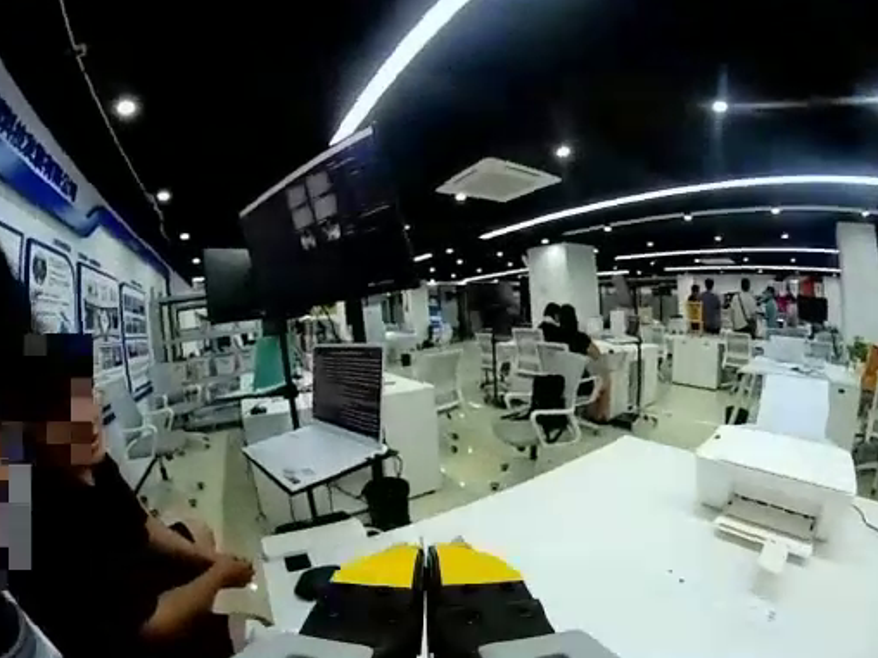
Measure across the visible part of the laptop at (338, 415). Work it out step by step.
Real span ≈ 36.9 cm
Edge pixels: (287, 488), (383, 352)
Apparent span = √((383 - 287)² + (488 - 352)²) = 166 px
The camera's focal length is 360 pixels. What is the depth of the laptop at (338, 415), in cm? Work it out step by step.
Depth = focal length × real span / apparent span = 360 × 36.9 / 166 = 80.0 cm
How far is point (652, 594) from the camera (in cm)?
43.0
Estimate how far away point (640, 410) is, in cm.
358.4
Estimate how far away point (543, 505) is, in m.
0.790
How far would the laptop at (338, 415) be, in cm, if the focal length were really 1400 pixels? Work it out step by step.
Depth = focal length × real span / apparent span = 1400 × 36.9 / 166 = 311.2 cm
